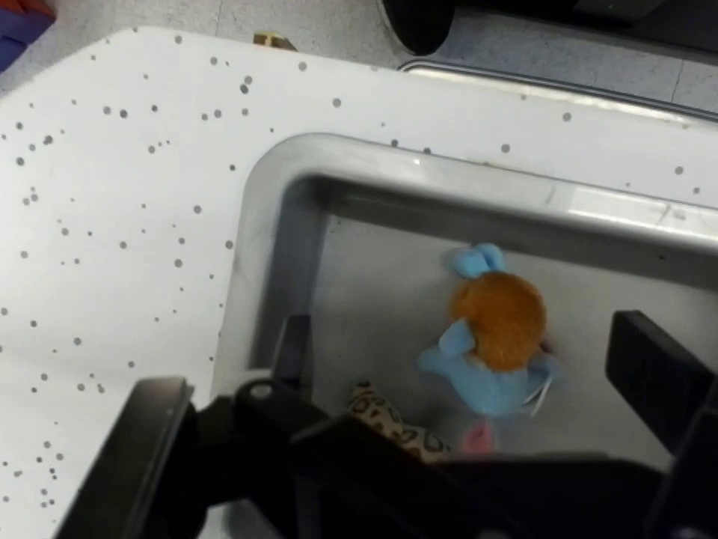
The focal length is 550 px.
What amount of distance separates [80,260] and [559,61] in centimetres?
67.4

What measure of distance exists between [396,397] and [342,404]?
0.028 m

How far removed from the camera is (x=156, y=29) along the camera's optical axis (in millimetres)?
199

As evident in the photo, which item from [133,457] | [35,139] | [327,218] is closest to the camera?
[133,457]

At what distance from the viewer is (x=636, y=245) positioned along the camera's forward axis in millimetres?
255

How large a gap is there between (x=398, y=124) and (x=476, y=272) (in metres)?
0.086

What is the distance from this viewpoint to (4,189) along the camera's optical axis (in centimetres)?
21.6

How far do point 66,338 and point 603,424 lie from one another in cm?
24.8

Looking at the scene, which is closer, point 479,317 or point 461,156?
point 461,156

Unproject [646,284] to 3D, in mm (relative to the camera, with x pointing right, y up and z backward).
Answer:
(136, -7, -257)

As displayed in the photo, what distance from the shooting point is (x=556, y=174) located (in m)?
0.190

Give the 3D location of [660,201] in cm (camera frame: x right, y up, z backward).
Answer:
(10.3, 2.3, -18.6)

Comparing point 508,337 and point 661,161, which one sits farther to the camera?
point 508,337

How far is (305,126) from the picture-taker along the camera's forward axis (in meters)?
0.198

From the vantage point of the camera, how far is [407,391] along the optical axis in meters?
0.282

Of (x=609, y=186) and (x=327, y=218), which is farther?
(x=327, y=218)

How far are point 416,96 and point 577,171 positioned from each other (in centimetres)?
6.2

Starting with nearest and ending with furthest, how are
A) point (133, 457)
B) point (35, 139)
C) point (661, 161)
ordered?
point (133, 457)
point (661, 161)
point (35, 139)

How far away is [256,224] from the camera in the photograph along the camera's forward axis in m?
0.205

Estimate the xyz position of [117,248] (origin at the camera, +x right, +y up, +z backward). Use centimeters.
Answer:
(-9.3, 0.8, -21.5)

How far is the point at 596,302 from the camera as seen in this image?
0.262 meters

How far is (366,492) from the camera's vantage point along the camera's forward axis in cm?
8.0

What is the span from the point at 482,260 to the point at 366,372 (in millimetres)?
84
